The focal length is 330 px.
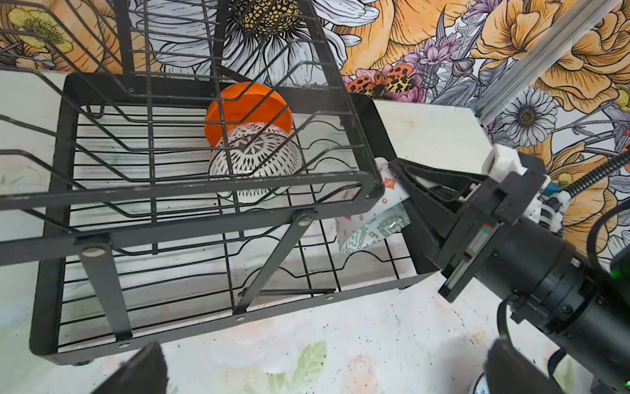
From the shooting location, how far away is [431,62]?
0.620 metres

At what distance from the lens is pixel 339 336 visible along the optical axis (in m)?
0.404

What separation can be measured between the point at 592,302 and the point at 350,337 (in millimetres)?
267

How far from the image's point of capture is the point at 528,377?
0.080 m

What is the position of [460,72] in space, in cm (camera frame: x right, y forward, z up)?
(30.8, 66.3, 24.8)

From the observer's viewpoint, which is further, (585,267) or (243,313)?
(243,313)

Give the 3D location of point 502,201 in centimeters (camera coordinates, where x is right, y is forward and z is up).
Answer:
(12.0, 20.5, -0.2)

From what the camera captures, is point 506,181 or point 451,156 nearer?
point 506,181

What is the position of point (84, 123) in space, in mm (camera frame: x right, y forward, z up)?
(-286, 416, 87)

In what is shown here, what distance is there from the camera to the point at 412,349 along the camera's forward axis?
0.428m

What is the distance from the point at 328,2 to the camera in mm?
465

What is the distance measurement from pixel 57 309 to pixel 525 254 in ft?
1.261

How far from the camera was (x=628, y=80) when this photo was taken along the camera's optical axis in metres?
0.537

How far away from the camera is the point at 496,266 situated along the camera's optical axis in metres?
0.222

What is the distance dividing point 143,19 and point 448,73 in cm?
55.9

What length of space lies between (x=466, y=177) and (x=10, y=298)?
0.422 metres

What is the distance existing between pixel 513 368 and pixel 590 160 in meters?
0.711

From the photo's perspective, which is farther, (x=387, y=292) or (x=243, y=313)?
(x=387, y=292)

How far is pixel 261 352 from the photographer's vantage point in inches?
14.55

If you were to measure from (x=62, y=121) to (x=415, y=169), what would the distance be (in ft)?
1.213

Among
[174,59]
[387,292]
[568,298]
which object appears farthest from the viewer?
[174,59]

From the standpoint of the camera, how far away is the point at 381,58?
58.3cm

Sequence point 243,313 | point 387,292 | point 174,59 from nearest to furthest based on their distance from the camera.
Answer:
point 243,313 → point 387,292 → point 174,59
